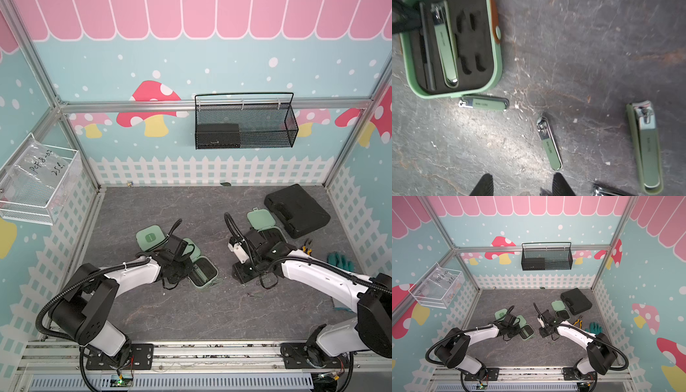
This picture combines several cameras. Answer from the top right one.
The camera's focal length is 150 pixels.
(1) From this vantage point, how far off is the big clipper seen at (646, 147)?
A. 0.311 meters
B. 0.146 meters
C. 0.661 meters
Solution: B
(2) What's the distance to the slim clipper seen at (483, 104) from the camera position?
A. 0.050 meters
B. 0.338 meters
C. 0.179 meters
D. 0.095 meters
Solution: C
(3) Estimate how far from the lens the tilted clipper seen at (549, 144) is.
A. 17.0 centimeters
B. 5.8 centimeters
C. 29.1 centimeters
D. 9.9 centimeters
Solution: A
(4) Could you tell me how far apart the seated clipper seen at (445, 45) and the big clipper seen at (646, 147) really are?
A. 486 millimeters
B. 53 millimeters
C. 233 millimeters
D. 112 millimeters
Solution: C
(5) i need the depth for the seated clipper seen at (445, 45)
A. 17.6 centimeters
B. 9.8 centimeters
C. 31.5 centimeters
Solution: A
